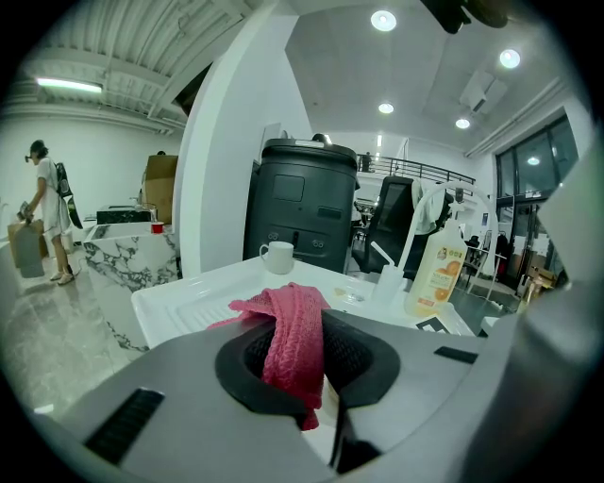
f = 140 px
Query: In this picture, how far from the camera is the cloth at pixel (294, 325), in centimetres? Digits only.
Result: 8.0
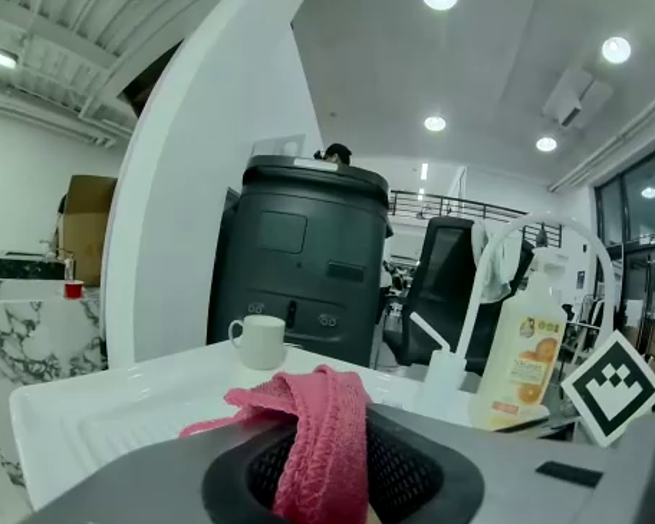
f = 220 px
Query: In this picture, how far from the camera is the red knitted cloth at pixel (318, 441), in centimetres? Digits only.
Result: 6.6
